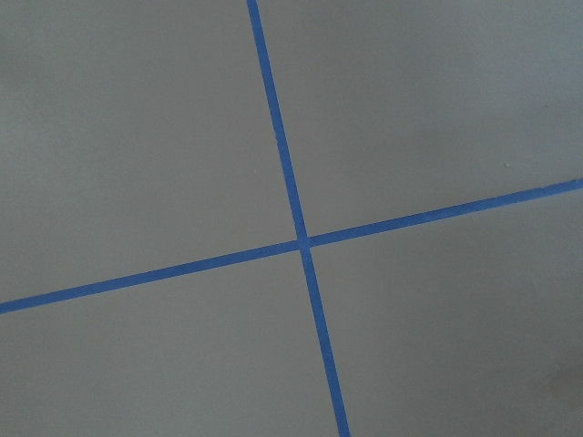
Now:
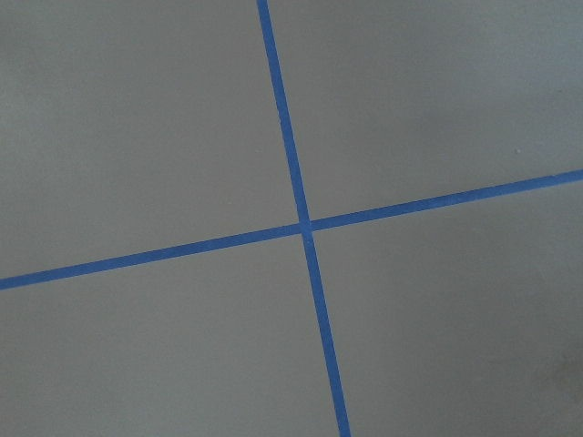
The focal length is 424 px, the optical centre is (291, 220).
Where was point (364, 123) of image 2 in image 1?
[358, 141]
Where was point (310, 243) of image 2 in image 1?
[308, 259]
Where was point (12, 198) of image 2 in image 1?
[17, 221]
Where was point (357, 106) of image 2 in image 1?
[350, 126]
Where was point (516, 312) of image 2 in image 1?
[510, 322]
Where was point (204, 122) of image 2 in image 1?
[202, 144]
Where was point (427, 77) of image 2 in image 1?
[417, 96]
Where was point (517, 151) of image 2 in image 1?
[507, 165]
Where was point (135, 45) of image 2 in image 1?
[134, 72]
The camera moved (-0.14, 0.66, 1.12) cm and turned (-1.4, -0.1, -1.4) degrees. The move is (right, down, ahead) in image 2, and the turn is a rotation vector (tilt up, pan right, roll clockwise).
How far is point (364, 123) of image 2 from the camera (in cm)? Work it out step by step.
Same point in image 1: (358, 141)
Lens distortion: small
Corrected for the turn = (358, 141) rotated by (1.4, 0.1, 1.4) degrees = (361, 132)
Disparity in y = 132 − 123 = 9 px, too small to triangulate
Depth by eye ≈ 39.9 cm
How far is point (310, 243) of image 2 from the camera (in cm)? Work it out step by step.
Same point in image 1: (308, 259)
Lens distortion: small
Corrected for the turn = (308, 259) rotated by (1.4, 0.1, 1.4) degrees = (308, 249)
Disparity in y = 249 − 243 = 6 px, too small to triangulate
Depth by eye ≈ 39.4 cm
